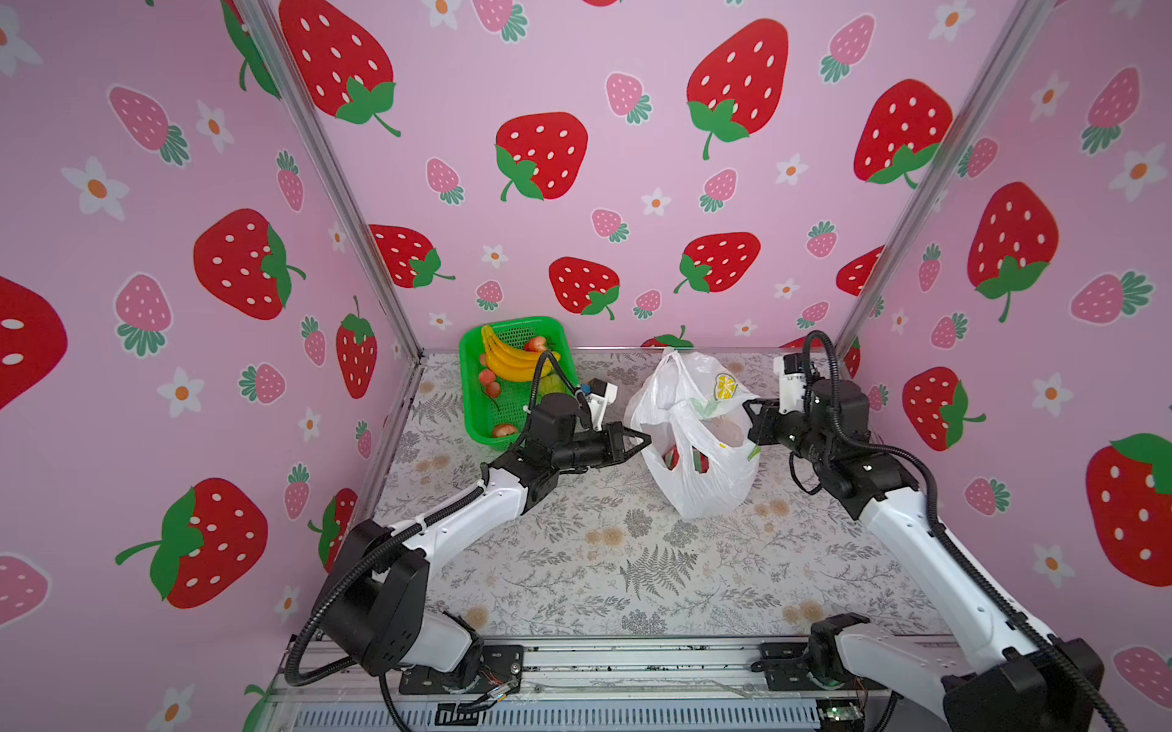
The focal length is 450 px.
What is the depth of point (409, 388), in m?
1.22
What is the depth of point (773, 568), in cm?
87.0
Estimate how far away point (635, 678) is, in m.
0.75
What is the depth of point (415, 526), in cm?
46.9
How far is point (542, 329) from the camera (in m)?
1.18
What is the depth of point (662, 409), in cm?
80.5
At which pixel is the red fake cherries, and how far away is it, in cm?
(487, 377), 113.3 cm
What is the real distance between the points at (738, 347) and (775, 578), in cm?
65.3
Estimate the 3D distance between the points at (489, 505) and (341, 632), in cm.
18.8
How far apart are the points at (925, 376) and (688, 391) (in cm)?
53.3
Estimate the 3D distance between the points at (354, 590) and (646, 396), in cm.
50.2
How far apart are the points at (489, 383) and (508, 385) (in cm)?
5.3
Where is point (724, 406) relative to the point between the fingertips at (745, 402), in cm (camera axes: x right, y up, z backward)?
-3.5, -0.8, -0.9
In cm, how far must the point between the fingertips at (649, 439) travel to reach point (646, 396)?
7.7
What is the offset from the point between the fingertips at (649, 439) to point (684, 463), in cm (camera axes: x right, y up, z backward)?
6.8, -4.8, -3.2
